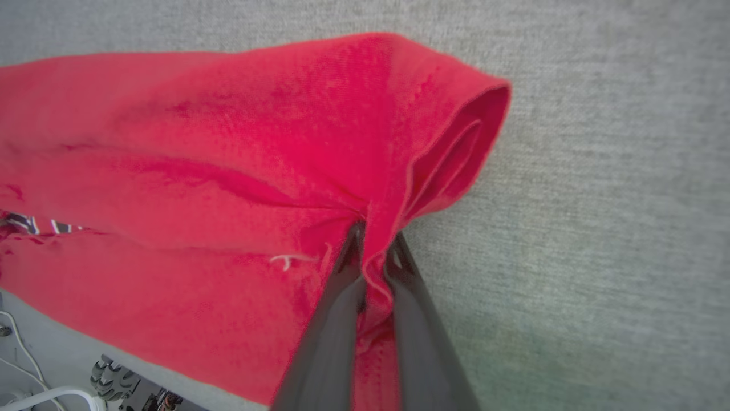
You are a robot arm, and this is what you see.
The depth of the spot at pixel column 110, row 165 is 126 millimeters.
The depth of the spot at pixel column 164, row 339 is 132 millimeters.
The depth of the spot at pixel column 150, row 295 is 132 millimeters.
The depth of the spot at pixel column 559, row 297 is 84 millimeters.
The depth of the spot at pixel column 463, row 210 is 89 millimeters.
